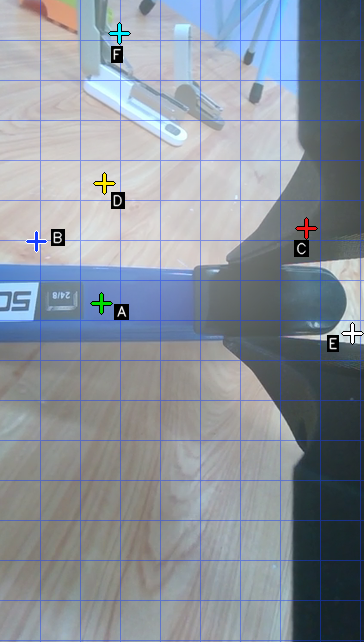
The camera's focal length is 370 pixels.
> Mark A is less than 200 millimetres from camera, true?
yes
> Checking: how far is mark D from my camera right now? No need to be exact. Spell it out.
two hundred fifty-nine millimetres
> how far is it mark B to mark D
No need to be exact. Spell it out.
eighty-four millimetres
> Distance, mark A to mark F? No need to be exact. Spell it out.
five hundred twenty-six millimetres
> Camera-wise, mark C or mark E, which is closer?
mark C
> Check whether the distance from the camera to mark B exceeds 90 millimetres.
yes
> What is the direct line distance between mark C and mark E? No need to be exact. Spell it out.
two hundred fifty-two millimetres
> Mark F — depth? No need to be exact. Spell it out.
four hundred seventy-nine millimetres
